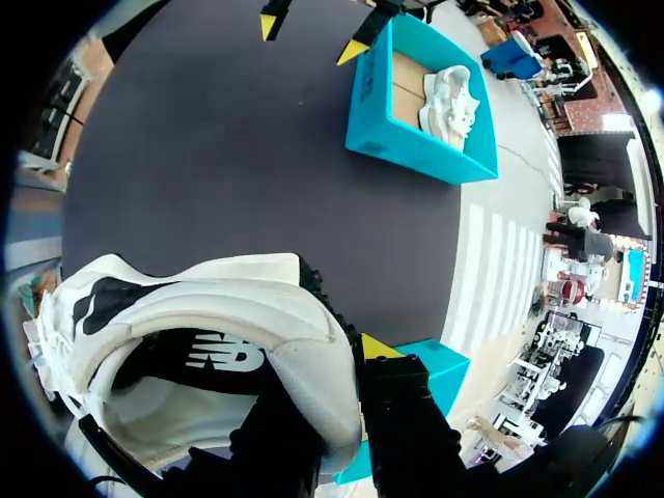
The point at (515, 132) or the point at (258, 267), which one's closer?

The point at (258, 267)

Between the point at (507, 126) and the point at (333, 297), which is at greater depth?

The point at (507, 126)

How much more distant from the viewpoint is the point at (475, 205) than the point at (406, 76)? Roughly is fine.

130 centimetres

